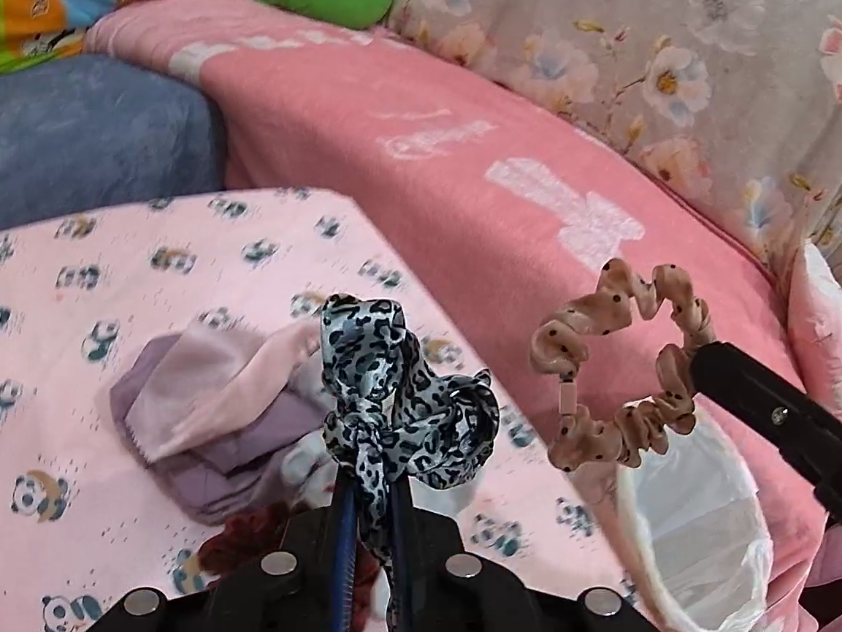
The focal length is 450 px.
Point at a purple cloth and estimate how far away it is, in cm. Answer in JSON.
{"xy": [226, 476], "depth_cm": 21.0}
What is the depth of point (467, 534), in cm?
25.4
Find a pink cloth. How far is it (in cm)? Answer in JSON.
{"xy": [506, 209], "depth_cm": 43.9}
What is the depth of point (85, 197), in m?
0.45
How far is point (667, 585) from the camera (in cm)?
40.0
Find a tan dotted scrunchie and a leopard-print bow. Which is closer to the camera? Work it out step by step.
Tan dotted scrunchie: at (559, 351), depth ≈ 13.5 cm
Leopard-print bow: at (437, 430), depth ≈ 11.3 cm
Comparison: 11.3 < 13.5
Closer: leopard-print bow
